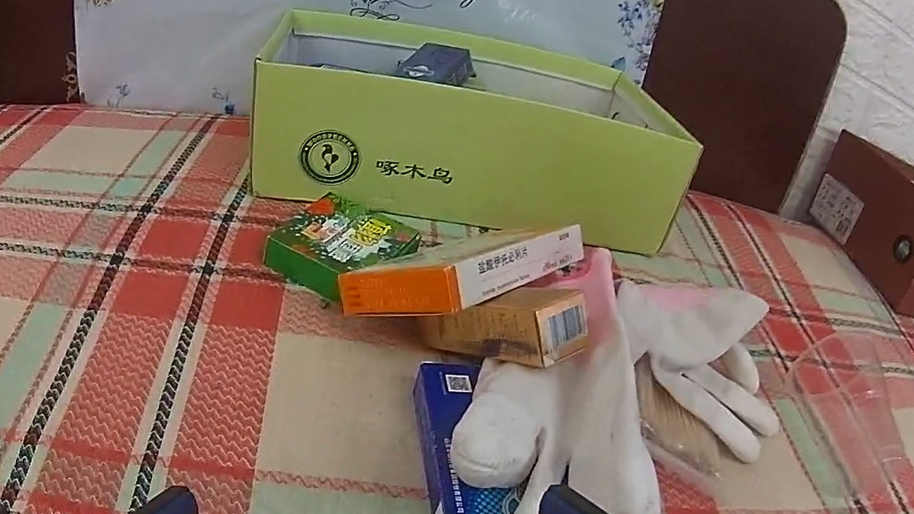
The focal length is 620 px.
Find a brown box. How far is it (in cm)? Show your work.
Location: (526, 325)
Endpoints: (501, 358), (506, 293)
Apparent size = sqrt((506 - 501)^2 + (358 - 293)^2) = 65 px
Physical size ≈ 2.6 cm
Distance = focal length * physical size / apparent size = 620 * 2.6 / 65 = 24.8 cm
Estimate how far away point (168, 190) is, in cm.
36.4
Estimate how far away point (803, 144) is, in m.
0.488
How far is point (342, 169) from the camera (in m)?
0.358
